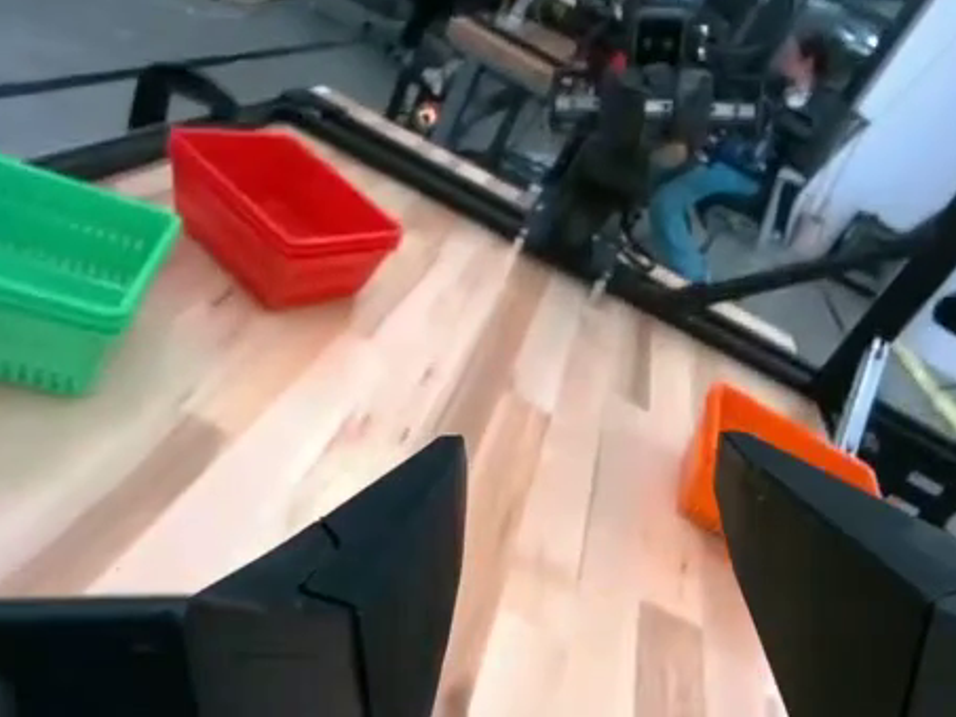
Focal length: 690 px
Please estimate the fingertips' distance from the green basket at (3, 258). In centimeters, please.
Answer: 43.8 cm
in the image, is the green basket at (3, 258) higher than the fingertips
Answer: yes
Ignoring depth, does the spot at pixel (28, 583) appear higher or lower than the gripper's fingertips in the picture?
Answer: lower
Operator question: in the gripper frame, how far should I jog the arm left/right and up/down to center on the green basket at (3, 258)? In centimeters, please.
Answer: 32.1 cm left / 3.2 cm down
